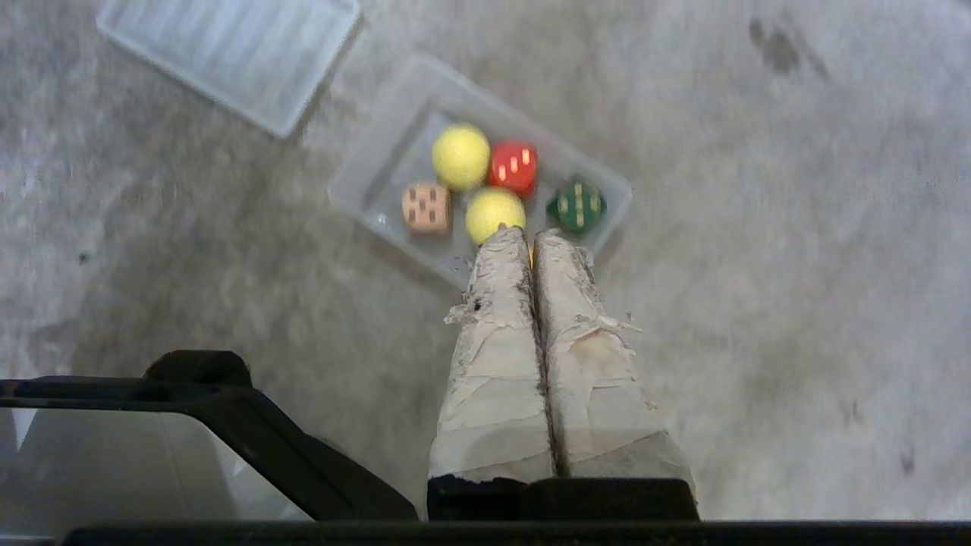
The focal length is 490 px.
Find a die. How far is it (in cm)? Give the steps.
Position in the image: (426, 213)
Endpoints: (426, 182), (426, 233)
Size in pixels = 233 - 182 = 51 px
Actual size ~ 5.4 cm
Distance = focal length * actual size / size in pixels = 490 * 5.4 / 51 = 51.9 cm
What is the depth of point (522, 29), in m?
0.569
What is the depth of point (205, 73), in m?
0.580
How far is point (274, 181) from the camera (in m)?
0.576
